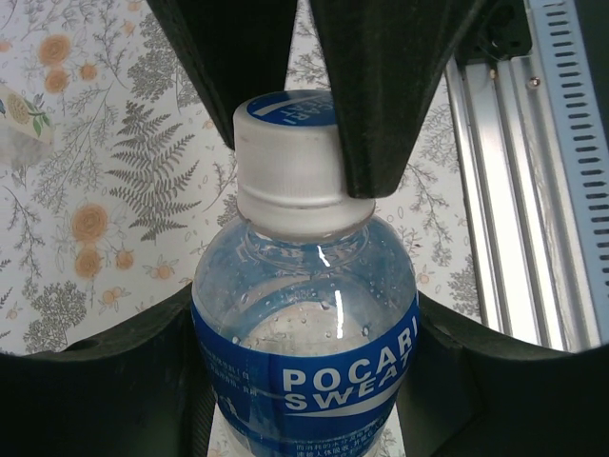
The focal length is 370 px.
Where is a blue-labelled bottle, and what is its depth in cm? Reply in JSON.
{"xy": [306, 386], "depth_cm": 7.7}
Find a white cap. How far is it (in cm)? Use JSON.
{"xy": [290, 157], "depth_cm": 6.9}
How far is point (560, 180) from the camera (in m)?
0.338
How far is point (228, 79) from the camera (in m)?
0.079
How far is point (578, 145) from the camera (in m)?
0.342
